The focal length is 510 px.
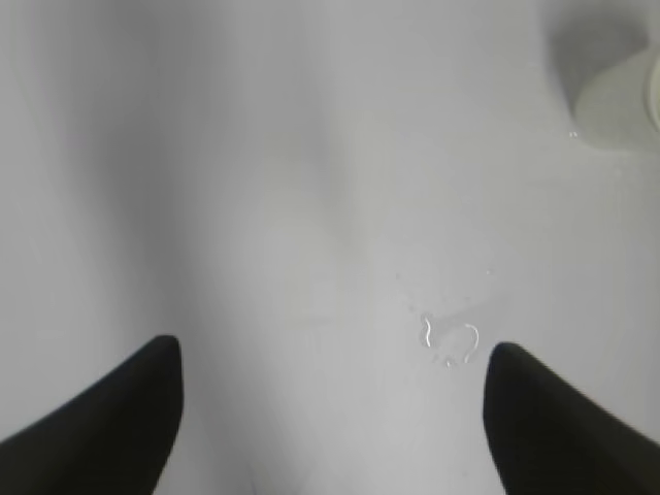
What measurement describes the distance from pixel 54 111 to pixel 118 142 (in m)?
0.044

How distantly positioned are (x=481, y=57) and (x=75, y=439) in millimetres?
327

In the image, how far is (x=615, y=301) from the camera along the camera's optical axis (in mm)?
348

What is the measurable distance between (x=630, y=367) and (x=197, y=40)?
1.193 feet

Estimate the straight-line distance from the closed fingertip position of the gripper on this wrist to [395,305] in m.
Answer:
0.229

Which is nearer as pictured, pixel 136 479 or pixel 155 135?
pixel 136 479

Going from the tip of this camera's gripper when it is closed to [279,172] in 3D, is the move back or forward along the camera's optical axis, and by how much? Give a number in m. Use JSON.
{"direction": "forward", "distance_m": 0.217}

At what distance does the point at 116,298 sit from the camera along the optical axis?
0.340 m

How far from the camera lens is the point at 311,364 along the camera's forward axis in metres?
0.346

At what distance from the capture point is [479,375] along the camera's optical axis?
349 millimetres

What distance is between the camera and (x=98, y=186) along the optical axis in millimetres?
334

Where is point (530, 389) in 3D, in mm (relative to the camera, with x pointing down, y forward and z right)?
(30, 97, 38)

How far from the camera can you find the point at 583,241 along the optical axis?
0.345 m

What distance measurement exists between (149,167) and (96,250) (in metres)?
0.065

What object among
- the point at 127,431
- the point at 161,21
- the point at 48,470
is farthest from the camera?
the point at 161,21

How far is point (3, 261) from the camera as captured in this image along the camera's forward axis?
336mm

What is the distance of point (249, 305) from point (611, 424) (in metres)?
0.277

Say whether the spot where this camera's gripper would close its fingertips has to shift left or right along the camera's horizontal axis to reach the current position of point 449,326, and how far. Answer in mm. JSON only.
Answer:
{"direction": "right", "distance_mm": 79}

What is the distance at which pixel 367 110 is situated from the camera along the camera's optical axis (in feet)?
1.102

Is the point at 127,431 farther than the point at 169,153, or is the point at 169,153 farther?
the point at 169,153

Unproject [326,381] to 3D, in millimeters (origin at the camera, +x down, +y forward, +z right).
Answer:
(103, 347, -3)

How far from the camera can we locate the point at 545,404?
9.2 cm

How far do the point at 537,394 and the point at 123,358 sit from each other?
1.015ft

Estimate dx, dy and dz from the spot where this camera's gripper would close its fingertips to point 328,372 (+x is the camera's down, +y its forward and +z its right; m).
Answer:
(0.065, 0.226, -0.003)

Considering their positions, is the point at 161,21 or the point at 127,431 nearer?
the point at 127,431

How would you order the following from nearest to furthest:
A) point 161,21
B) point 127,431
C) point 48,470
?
point 48,470 → point 127,431 → point 161,21

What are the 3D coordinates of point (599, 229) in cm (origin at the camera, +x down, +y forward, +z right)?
(-0.1, 34.5, 18.2)
